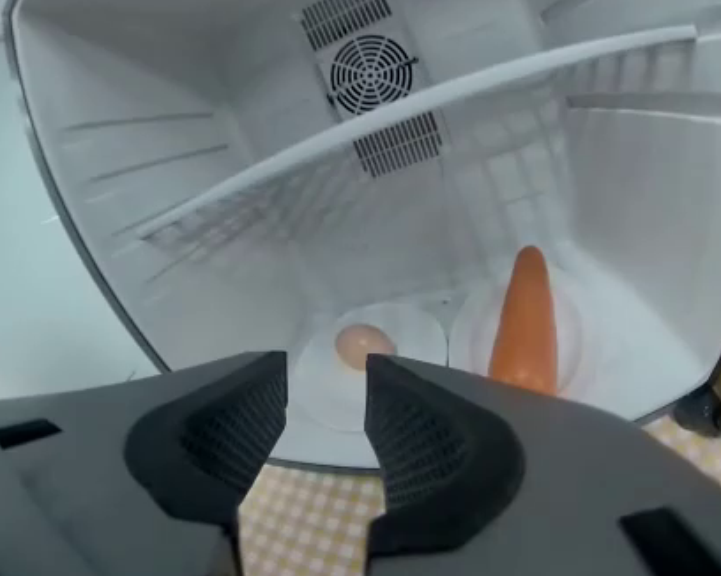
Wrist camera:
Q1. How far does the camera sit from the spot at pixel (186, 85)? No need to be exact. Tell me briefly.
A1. The depth of the spot at pixel (186, 85) is 18 cm.

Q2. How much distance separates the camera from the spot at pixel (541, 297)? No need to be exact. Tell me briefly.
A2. The depth of the spot at pixel (541, 297) is 20 cm.

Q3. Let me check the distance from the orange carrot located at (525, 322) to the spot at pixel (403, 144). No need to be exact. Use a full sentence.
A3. The estimated distance from the spot at pixel (403, 144) to the orange carrot located at (525, 322) is 20 cm.

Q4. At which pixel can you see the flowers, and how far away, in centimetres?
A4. I'd need a view that shows the flowers, and this one doesn't.

